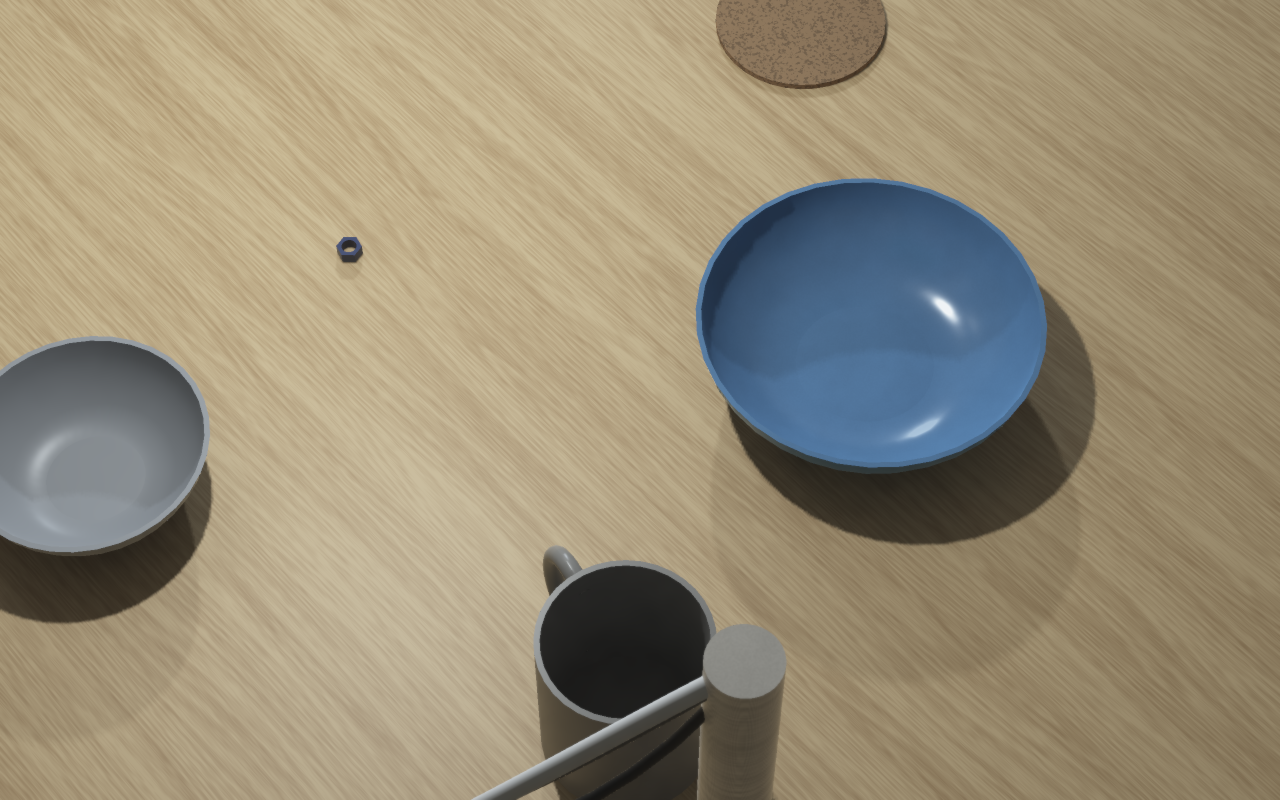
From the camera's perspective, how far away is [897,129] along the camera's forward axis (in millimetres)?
1472

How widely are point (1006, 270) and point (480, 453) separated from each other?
1.009ft

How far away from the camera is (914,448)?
133.8 cm

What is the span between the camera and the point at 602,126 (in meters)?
1.473

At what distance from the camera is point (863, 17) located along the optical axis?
1514mm

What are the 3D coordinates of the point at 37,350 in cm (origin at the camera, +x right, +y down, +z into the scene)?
(-32.5, -2.7, 133.7)

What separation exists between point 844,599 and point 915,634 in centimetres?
4.2

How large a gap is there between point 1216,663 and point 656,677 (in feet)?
0.951

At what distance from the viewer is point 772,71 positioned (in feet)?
4.891

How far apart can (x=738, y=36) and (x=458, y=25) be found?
17.1 centimetres

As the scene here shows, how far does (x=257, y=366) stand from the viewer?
138.1 centimetres

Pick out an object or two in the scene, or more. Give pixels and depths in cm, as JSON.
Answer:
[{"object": "bowl", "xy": [96, 444], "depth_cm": 134.9}]

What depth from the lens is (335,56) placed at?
150.3 centimetres

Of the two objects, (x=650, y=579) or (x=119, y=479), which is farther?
(x=119, y=479)

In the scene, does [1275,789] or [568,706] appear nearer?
[568,706]

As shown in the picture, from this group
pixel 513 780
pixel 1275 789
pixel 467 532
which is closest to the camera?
pixel 513 780

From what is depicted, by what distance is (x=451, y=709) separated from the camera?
126.8 centimetres

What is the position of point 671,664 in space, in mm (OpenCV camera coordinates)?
(16, 136, 1271)
